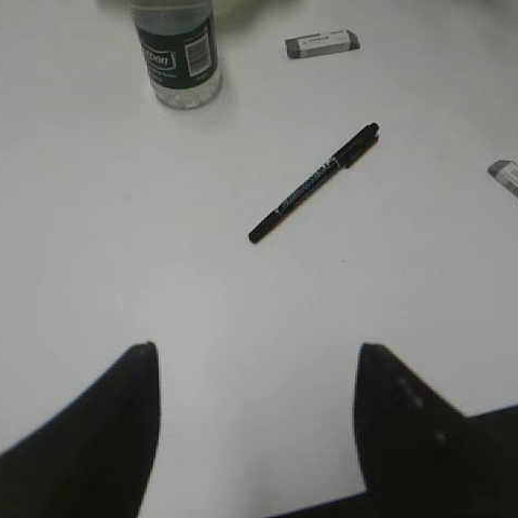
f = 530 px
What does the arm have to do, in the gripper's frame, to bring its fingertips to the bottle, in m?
0.052 to the left, 0.062 up and 0.308 forward
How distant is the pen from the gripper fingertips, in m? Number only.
0.284
